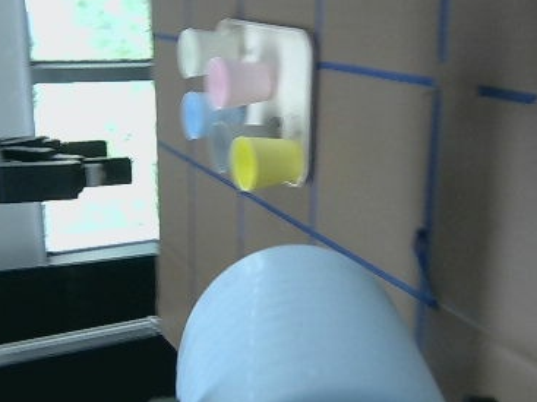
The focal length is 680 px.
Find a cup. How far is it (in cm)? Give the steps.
Location: (198, 44)
Edges: (177, 54), (240, 54)
Size in the image = 240 − 177 = 63 px
True size ≈ 10.3 cm
Depth = focal length × true size ÷ size in the image = 680 × 10.3 ÷ 63 = 111.2 cm
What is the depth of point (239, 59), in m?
1.085
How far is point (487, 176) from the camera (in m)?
0.647
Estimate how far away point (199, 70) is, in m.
1.058
